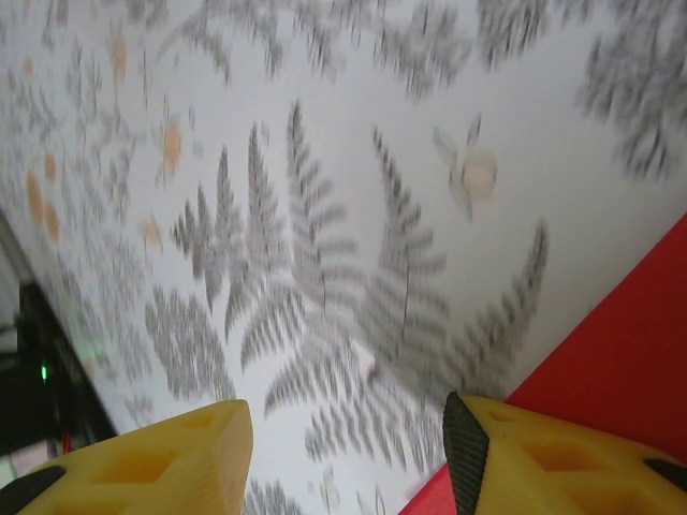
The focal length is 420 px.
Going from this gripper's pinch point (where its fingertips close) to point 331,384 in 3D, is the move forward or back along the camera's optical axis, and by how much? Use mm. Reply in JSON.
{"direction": "forward", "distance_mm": 28}

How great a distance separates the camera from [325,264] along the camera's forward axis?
0.116 m

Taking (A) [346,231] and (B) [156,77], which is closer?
(A) [346,231]

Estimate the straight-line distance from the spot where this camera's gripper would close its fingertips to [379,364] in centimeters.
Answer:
1.8

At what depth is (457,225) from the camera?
0.088m

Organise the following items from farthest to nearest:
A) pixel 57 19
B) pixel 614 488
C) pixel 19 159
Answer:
1. pixel 19 159
2. pixel 57 19
3. pixel 614 488

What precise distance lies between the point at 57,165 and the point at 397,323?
0.864ft

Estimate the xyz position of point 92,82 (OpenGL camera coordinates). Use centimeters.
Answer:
(-12.6, 8.7, -20.6)

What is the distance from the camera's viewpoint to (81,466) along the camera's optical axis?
6.3 cm

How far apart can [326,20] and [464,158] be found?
51 millimetres

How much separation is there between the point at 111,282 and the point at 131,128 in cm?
9.1

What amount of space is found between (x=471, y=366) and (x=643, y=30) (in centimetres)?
6.7

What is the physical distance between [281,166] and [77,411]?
26.5cm

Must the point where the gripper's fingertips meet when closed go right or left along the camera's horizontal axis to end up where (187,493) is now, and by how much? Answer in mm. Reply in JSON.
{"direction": "left", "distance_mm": 23}

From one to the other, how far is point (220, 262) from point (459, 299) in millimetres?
93

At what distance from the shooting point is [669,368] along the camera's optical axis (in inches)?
2.56

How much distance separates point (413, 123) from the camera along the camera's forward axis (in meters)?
0.091

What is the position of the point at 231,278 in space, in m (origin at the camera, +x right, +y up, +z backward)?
(-0.041, -0.008, -0.148)

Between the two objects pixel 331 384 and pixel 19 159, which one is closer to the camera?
pixel 331 384

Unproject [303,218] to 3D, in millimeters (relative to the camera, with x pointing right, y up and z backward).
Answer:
(-12, 11, -119)

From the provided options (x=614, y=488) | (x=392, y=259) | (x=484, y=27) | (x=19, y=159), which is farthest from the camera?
(x=19, y=159)

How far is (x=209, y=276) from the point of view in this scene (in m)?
0.158

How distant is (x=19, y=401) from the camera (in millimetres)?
275

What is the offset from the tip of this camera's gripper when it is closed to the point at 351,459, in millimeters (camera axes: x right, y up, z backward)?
(0, -23, -27)

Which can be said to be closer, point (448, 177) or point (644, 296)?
point (644, 296)

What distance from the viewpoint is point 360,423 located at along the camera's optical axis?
0.116 meters

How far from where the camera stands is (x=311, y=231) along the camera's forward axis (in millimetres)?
117
